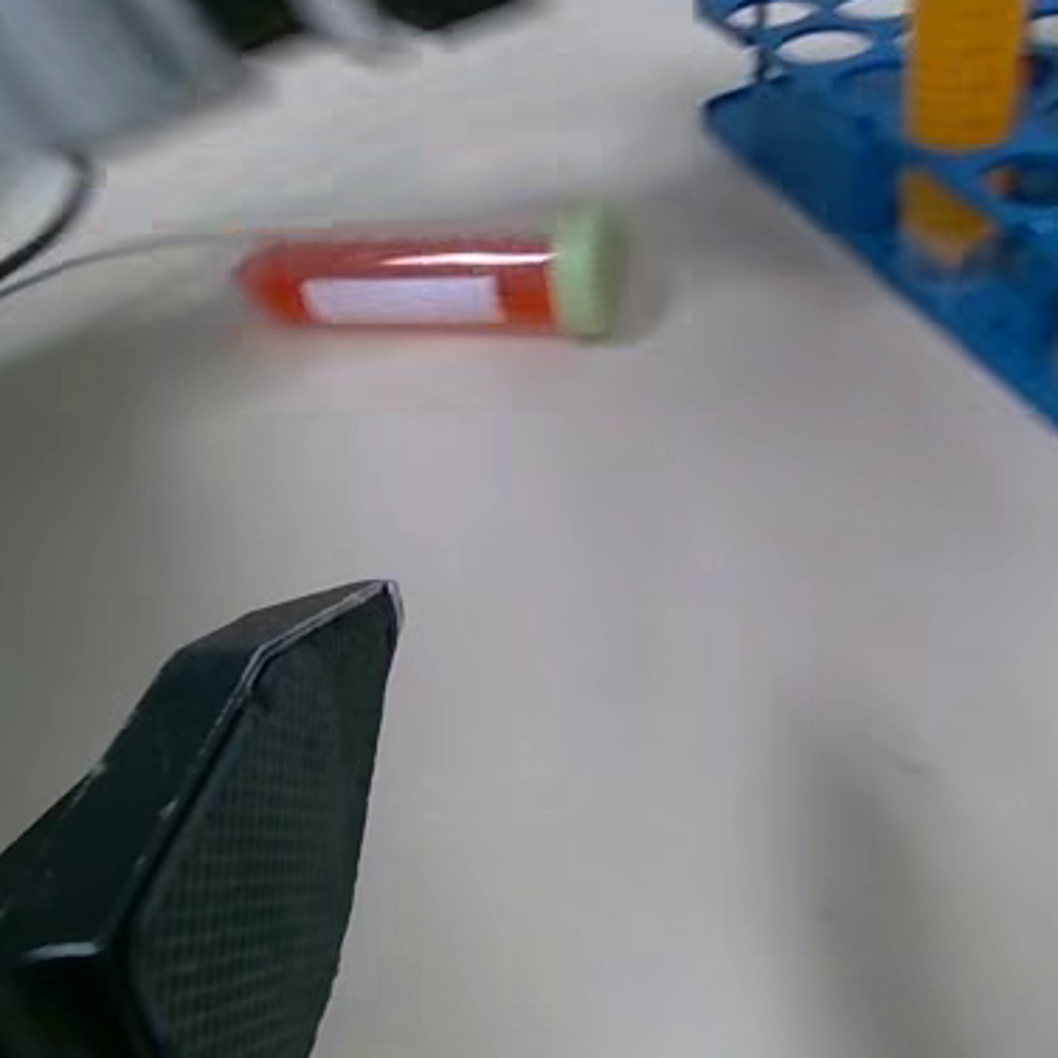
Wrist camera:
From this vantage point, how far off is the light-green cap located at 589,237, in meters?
Roughly 0.285 m.
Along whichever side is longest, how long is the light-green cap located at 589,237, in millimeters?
That's around 36 mm.
